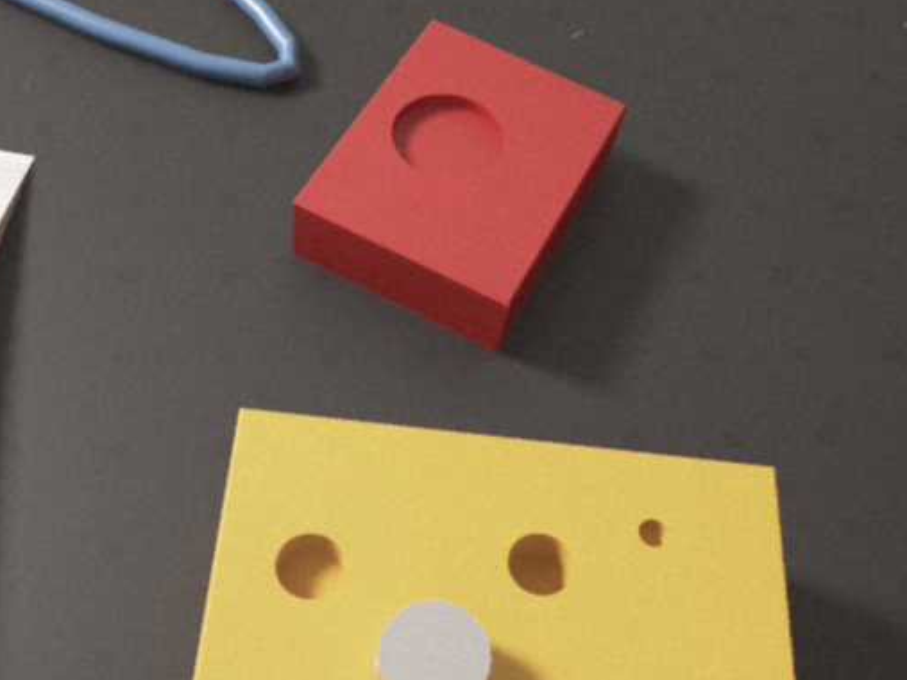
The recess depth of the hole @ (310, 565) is 0.5 cm.
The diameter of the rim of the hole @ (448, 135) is 2.4 cm.
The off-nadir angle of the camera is 33°.
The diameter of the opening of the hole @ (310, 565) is 1.1 cm.
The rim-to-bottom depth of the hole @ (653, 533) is 0.3 cm.
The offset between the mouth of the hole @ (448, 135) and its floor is 0.3 cm.
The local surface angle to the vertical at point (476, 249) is 90°.
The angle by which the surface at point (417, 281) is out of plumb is 0°.
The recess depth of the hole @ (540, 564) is 0.8 cm.
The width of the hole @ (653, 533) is 0.5 cm.
